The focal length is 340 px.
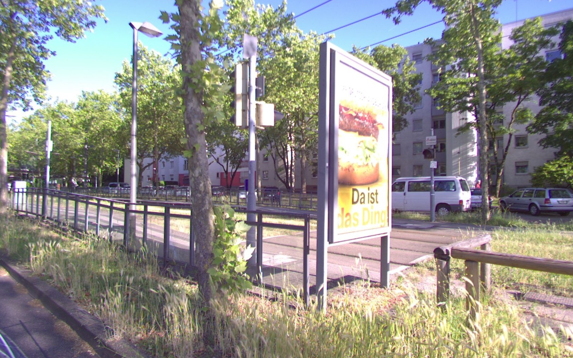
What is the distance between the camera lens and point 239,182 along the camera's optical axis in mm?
59738

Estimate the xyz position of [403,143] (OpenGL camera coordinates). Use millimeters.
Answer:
(14849, 4354, -43610)

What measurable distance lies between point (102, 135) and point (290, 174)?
967 inches

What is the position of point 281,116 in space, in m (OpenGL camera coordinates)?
(-0.09, 1.07, -5.94)

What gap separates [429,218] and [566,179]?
83.2 ft

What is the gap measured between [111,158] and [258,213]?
5589 cm

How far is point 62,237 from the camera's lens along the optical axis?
8037mm

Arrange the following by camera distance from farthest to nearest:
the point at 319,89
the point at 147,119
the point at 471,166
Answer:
the point at 471,166
the point at 147,119
the point at 319,89

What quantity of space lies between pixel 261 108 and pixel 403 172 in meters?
40.7

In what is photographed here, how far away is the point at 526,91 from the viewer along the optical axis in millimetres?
29686

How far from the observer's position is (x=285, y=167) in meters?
42.5

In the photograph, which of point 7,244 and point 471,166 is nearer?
point 7,244

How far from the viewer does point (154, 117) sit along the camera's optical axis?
3211 cm

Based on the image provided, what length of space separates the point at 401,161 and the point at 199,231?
38392mm

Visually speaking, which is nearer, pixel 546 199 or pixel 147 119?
pixel 546 199

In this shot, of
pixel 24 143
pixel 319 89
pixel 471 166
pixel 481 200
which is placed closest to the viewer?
pixel 319 89

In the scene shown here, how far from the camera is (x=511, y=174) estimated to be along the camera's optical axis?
37.1 meters

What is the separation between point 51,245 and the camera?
24.0ft

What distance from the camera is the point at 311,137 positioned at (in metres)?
34.7

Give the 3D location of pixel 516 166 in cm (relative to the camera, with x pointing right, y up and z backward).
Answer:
(2453, 126, -3703)

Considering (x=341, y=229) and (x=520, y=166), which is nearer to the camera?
(x=341, y=229)

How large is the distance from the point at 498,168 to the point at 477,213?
30838mm

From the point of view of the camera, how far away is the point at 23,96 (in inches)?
901
